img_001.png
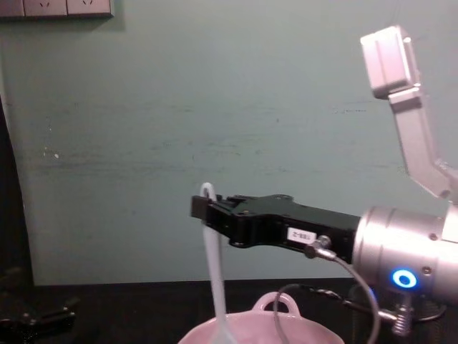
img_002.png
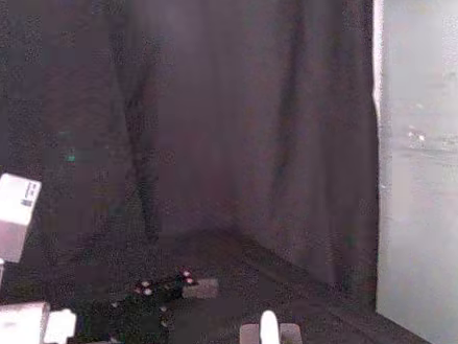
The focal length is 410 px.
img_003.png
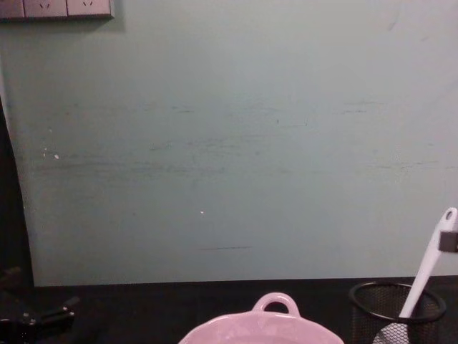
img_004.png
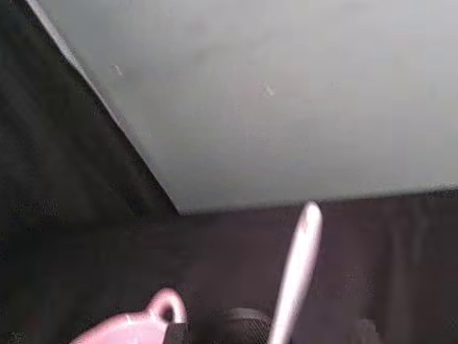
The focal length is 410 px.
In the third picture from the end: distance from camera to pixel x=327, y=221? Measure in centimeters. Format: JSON {"value_cm": 88.8}
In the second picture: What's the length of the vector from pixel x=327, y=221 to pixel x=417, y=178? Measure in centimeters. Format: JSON {"value_cm": 20.8}
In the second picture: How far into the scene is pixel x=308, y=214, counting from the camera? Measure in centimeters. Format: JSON {"value_cm": 88.9}
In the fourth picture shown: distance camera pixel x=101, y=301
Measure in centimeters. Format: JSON {"value_cm": 54.6}
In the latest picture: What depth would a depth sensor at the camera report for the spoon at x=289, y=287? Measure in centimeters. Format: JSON {"value_cm": 21.9}
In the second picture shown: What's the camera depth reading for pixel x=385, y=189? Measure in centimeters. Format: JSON {"value_cm": 85.7}
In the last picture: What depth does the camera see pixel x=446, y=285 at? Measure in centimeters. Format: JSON {"value_cm": 33.5}
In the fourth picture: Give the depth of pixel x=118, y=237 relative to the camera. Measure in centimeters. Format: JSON {"value_cm": 66.6}
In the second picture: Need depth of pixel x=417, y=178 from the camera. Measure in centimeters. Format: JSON {"value_cm": 78.5}
